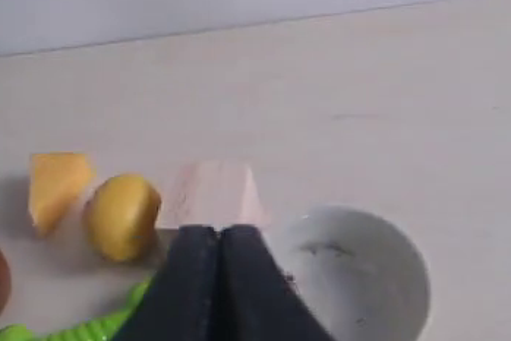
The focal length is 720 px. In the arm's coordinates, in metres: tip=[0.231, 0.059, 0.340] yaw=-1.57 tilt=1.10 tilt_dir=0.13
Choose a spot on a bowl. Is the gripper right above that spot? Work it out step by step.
Bowl: pixel (353, 287)
Spot straight below the gripper: below the image
Error right in the image ≈ 0.011 m
Error up in the image ≈ 0.174 m
Image right, in the arm's axes = (cos(yaw), sin(yaw)) = (cos(-1.57), sin(-1.57)) = (0.001, -1.000)
Image up, in the arm's axes = (-sin(yaw), cos(yaw)) = (1.000, 0.001)
Move = error right × image right + error up × image up = 0.011 × (0.001, -1.000) + 0.174 × (1.000, 0.001) = (0.174, -0.011) m
Goal = tip + move = (0.231, 0.059) + (0.174, -0.011) = (0.405, 0.048) m
Length of the move = √(0.174² + (-0.011)²) = 0.174 m
Lined up (within 0.02 m)? 0.174 ≥ 0.02, so no
